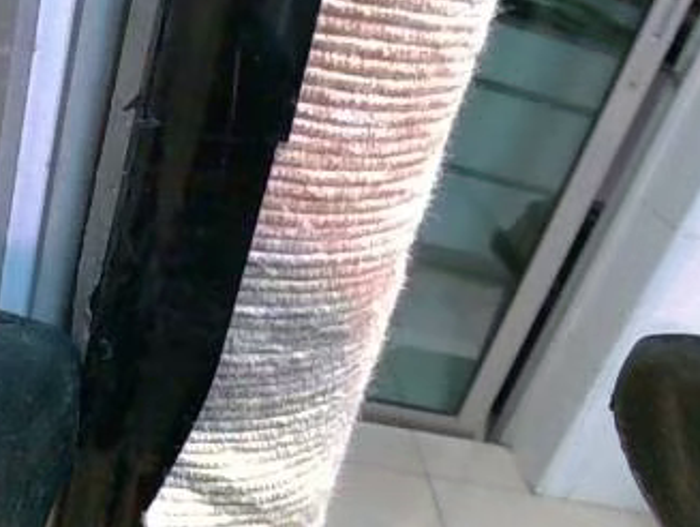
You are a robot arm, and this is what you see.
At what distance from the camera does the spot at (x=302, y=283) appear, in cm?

8.6

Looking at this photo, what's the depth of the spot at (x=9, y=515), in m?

0.077

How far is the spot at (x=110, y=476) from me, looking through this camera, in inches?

3.7

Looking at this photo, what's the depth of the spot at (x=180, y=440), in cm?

9.0

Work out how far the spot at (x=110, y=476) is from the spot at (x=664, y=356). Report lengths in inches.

2.4

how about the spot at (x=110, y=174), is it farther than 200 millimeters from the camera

No

